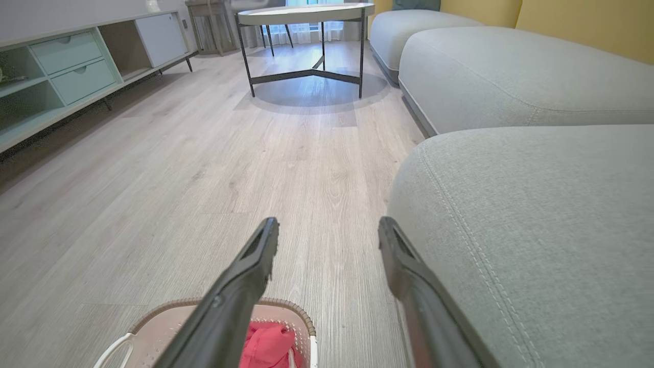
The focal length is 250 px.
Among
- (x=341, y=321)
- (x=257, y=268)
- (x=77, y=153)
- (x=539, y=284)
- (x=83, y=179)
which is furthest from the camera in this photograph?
(x=77, y=153)

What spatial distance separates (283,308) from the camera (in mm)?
404

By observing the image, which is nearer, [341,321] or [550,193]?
[550,193]

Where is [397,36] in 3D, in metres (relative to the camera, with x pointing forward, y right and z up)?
(1.523, 0.439, 0.896)

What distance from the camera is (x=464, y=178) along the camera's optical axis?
0.318 meters

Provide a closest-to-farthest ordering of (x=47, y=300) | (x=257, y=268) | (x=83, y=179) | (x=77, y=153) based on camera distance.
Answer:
(x=257, y=268) → (x=47, y=300) → (x=83, y=179) → (x=77, y=153)

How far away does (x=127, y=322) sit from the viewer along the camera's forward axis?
534 millimetres

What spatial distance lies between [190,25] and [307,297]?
365.5 cm

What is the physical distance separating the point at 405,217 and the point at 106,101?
2143mm

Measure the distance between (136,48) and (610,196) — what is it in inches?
95.88

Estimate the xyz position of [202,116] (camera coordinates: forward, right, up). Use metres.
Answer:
(1.460, -0.724, 0.390)

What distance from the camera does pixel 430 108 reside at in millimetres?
959

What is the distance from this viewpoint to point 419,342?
2.56 inches

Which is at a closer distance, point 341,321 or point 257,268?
point 257,268

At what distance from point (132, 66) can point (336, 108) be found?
1.607 m

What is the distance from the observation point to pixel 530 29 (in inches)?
48.57

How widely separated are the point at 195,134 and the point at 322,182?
79.5 centimetres

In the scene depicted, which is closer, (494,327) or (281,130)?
(494,327)

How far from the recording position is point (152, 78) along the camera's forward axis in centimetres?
227.4

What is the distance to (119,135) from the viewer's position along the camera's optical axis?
133.7 cm

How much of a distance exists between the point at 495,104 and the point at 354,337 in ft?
1.973

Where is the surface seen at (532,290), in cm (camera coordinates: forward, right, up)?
(20.5, 17.2, -9.0)

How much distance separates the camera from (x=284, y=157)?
103.8 centimetres
